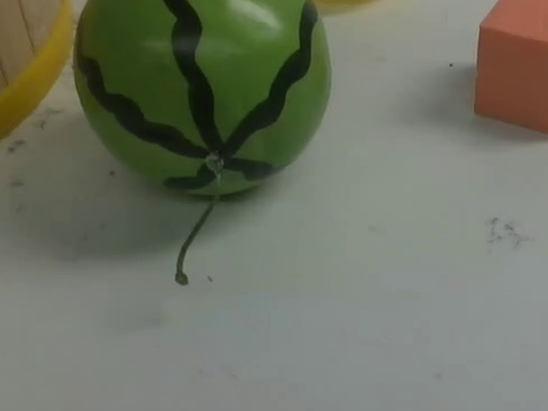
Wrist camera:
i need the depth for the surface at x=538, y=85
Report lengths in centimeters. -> Maybe 33.3 cm.
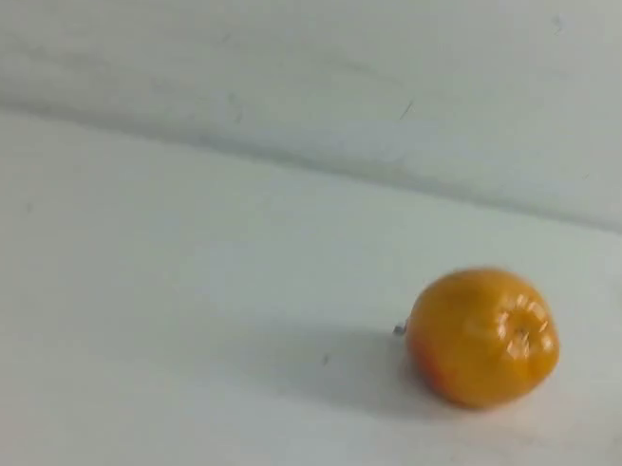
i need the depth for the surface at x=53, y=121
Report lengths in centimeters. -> Maybe 75.1 cm.
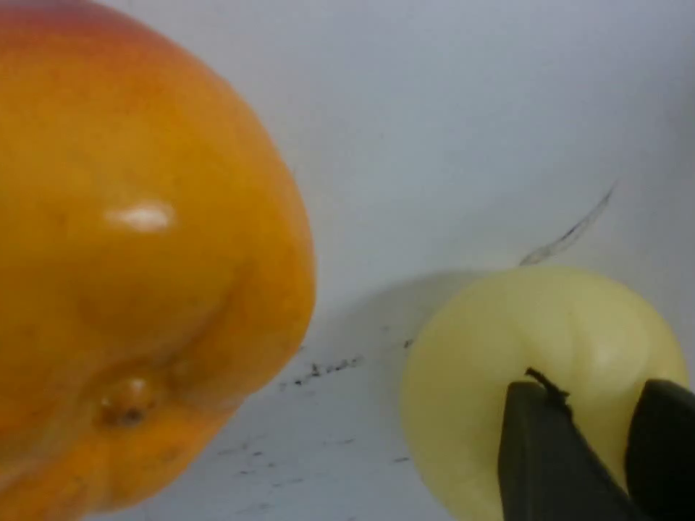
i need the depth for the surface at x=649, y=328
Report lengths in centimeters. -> Maybe 11.7 cm.
